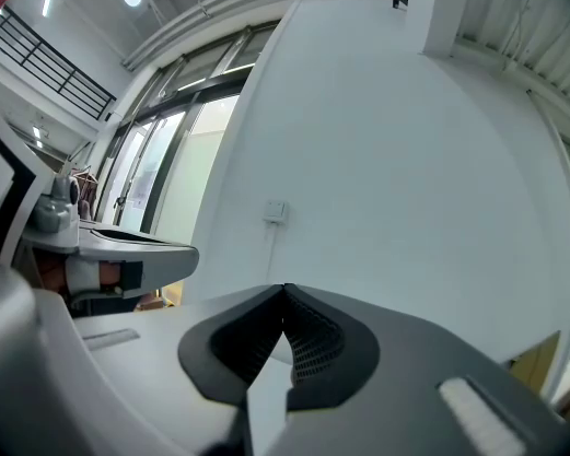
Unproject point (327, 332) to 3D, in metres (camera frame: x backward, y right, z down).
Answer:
(-0.073, 0.020, 0.051)

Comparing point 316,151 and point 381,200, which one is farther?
point 316,151

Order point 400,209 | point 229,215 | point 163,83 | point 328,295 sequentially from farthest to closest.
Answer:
point 163,83
point 229,215
point 400,209
point 328,295

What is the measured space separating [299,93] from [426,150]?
0.66 metres

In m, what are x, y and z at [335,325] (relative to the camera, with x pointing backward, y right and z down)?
(-0.070, 0.023, 0.045)

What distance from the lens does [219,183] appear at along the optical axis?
711 mm

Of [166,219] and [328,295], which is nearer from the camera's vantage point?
[328,295]

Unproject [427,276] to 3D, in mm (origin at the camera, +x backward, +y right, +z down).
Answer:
(-443, 462, 171)

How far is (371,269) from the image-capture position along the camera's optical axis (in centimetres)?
50.4

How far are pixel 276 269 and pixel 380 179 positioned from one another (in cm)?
49.9

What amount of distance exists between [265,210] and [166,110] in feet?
7.14

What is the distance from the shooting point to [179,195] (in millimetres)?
1245

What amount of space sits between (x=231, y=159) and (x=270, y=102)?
1.257 ft

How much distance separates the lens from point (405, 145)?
517 mm

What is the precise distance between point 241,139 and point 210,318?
0.85m

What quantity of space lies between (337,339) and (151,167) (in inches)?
83.00

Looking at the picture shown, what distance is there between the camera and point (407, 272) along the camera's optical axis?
1.530 feet

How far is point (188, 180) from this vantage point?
1.24 metres

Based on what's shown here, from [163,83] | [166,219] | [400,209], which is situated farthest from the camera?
[163,83]

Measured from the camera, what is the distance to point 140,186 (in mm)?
1442

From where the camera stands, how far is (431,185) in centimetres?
47.5

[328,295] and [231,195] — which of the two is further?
[231,195]

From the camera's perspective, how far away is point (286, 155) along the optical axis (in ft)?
2.15
